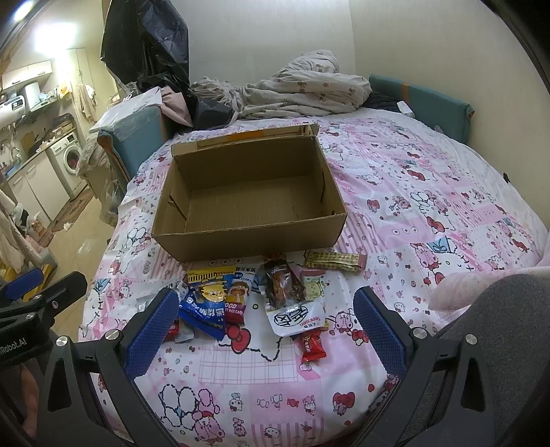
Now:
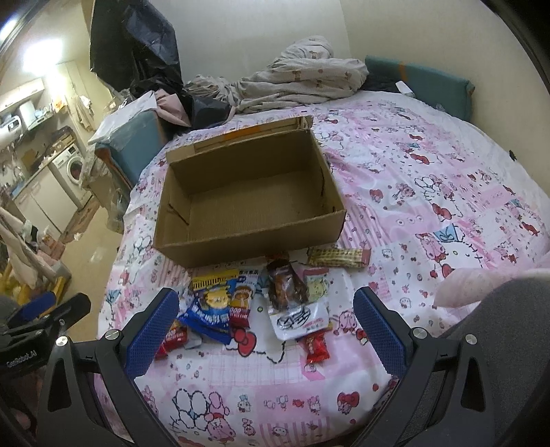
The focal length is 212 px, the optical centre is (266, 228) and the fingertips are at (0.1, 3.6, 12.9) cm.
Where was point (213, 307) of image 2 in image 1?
[208, 300]
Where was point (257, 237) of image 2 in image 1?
[259, 233]
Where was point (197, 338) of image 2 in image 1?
[189, 332]
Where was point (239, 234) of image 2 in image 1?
[241, 228]
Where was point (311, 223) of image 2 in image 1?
[313, 223]
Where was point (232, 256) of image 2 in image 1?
[229, 253]
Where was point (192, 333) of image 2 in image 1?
[184, 326]
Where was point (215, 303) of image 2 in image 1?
[210, 296]
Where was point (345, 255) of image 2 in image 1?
[342, 258]
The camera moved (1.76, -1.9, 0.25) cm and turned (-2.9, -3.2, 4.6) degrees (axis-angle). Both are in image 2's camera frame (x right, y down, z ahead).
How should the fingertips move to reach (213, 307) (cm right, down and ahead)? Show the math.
Match in image 1: (208, 300)
Lens distortion: small
With the camera's turn undone = (208, 300) rotated by (2.9, 3.2, -4.6) degrees = (227, 291)
Parallax in y = 291 - 307 = -16 px
Pixels from centre = 291 - 228 = 63 px
Depth = (focal length × move down - pixels from centre × move ahead) / parallax = (212 × (-1.9) - 63 × 0.25) / (-16) = (-402.8 - 15.75) / (-16) = -418.55 / (-16) = 26.2 cm
Right of the camera ≈ -7.1 cm
Down from the camera ≈ 10.4 cm
From the fingertips = (right, down, depth) - fingertips = (-7.1, 10.4, 26.2) - (0.1, 3.6, 12.9) = (-7.2, 6.8, 13.3) cm
Would the fingertips close on that exact spot? no
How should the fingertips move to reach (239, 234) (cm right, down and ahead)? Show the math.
Match in image 1: (241, 228)
Lens distortion: small
With the camera's turn undone = (241, 228) rotated by (2.9, 3.2, -4.6) degrees = (253, 219)
Parallax in y = 219 - 234 = -15 px
Pixels from centre = 219 - 228 = -9 px
Depth = (focal length × move down - pixels from centre × move ahead) / parallax = (212 × (-1.9) - (-9) × 0.25) / (-15) = (-402.8 - (-2.25)) / (-15) = -400.55 / (-15) = 26.7 cm
Right of the camera = (x - centre x) × depth / focal length = (239 - 266) × 26.7 / 212 = -3.4 cm
Down from the camera = (y - centre y) × depth / focal length = (234 - 228) × 26.7 / 212 = 0.8 cm
From the fingertips = (right, down, depth) - fingertips = (-3.4, 0.8, 26.7) - (0.1, 3.6, 12.9) = (-3.5, -2.8, 13.8) cm
Would the fingertips close on that exact spot? no
